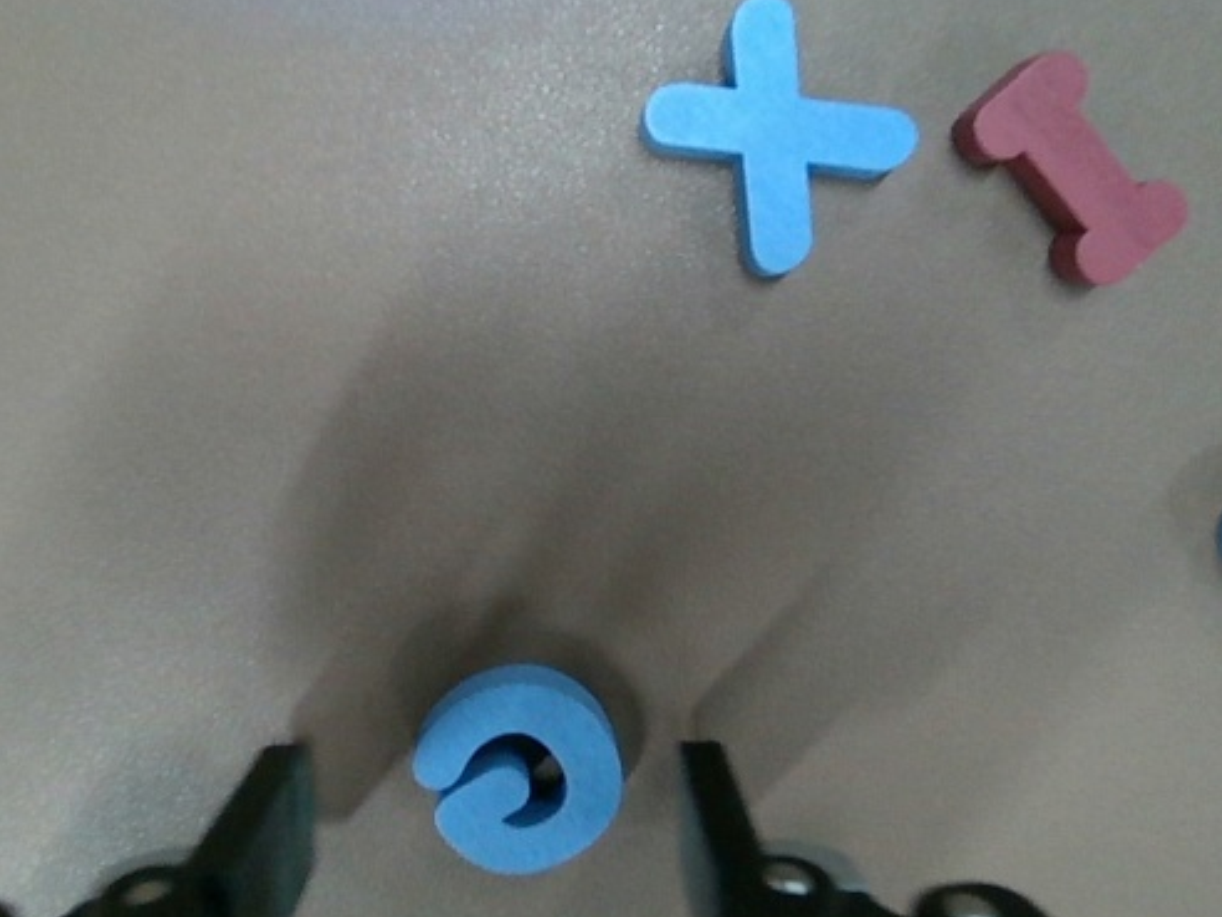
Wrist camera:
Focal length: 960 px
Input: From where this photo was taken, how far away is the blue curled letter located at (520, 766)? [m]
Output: 0.15 m
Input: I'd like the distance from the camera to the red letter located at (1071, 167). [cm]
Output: 13 cm
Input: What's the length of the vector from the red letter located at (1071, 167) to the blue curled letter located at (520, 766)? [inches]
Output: 5 in
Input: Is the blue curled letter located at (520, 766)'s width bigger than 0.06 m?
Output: no
